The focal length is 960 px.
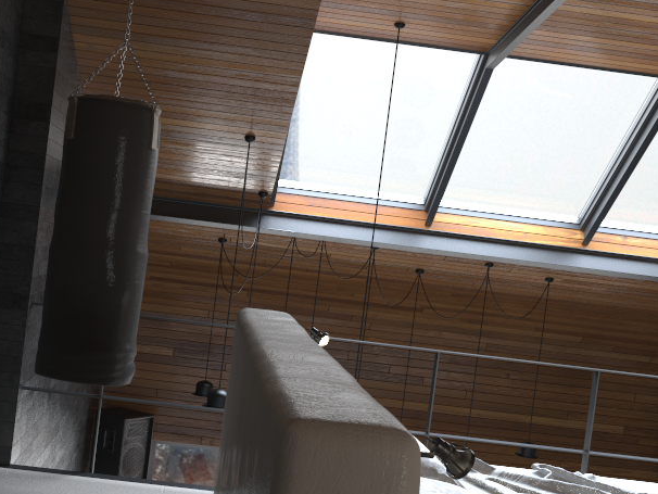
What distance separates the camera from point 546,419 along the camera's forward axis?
33.9 feet

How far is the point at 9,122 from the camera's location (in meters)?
5.09

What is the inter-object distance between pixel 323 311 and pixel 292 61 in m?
4.52

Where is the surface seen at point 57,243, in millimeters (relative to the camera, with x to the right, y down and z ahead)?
(-1202, -15, 4178)

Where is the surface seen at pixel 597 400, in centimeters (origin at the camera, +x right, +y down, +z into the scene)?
(282, 162, 1041)

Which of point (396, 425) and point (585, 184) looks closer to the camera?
point (396, 425)

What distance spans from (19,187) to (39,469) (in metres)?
1.56

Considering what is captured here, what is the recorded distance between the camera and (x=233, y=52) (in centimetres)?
565

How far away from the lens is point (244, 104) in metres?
6.21

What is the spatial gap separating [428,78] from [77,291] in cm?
372

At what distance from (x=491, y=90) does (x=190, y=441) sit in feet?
16.2

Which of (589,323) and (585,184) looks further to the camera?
(589,323)

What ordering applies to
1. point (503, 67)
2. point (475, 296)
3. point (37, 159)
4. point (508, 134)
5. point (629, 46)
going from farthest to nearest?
point (475, 296) → point (508, 134) → point (503, 67) → point (629, 46) → point (37, 159)

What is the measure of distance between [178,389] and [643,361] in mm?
4874

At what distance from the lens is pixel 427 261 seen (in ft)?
28.2

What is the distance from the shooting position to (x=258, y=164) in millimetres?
7003

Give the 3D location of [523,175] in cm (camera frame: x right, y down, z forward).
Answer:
(154, -57, 781)

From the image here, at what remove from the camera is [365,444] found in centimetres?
161

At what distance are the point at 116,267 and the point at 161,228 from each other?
4.17m

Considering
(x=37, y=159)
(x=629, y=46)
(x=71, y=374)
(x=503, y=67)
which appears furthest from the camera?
(x=503, y=67)

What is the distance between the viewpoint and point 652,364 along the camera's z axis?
1042 cm

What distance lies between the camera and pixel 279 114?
630 cm

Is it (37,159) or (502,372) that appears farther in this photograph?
(502,372)
